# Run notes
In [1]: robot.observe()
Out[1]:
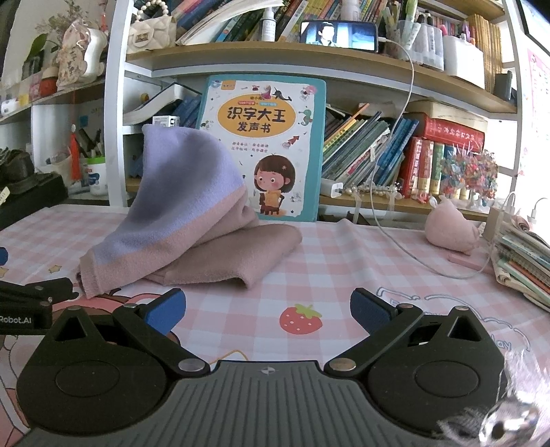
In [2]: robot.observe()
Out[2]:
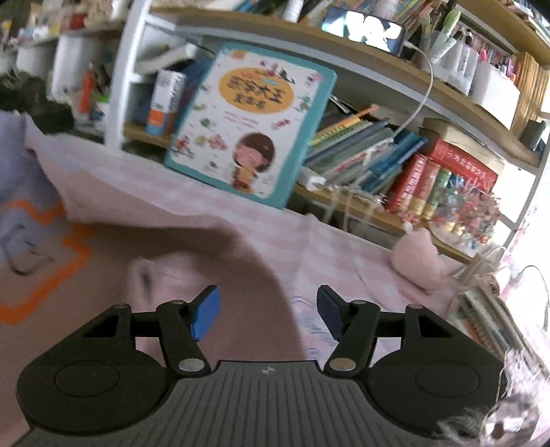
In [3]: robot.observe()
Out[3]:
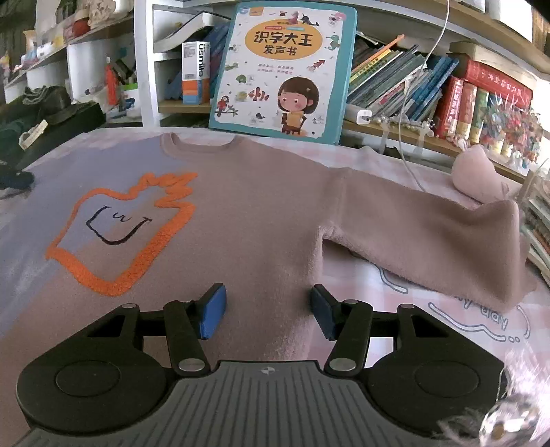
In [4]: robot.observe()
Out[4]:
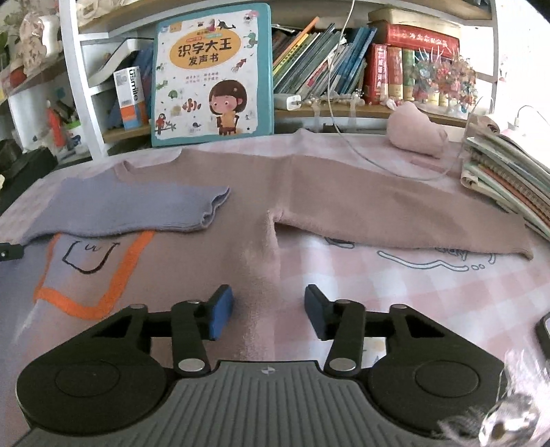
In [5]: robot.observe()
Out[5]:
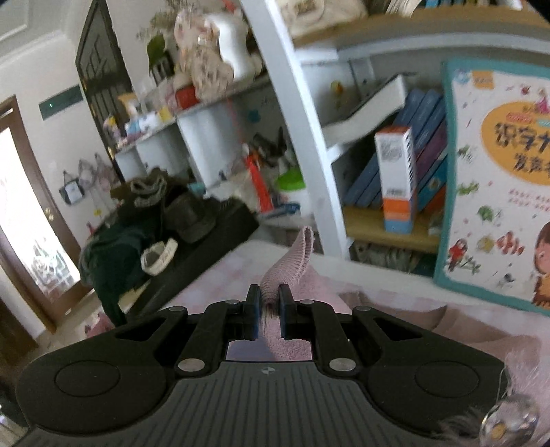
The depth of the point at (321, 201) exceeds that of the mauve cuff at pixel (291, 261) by 8.9 in.
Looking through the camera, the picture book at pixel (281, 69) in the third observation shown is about 15.4 in away.
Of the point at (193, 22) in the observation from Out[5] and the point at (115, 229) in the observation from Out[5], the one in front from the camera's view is the point at (193, 22) in the observation from Out[5].
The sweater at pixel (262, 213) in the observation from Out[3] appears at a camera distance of 8.9 in.
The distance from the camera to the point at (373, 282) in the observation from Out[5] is 13.2 in.
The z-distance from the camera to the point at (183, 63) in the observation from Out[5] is 15.5 in.
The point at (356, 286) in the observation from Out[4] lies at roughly 6.8 in from the camera.
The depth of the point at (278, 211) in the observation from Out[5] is 23.7 in.
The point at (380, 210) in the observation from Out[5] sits 15.9 in from the camera.
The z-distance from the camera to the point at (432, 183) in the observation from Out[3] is 13.1 in.
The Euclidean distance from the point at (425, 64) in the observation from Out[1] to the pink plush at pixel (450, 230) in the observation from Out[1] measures 12.5 in.
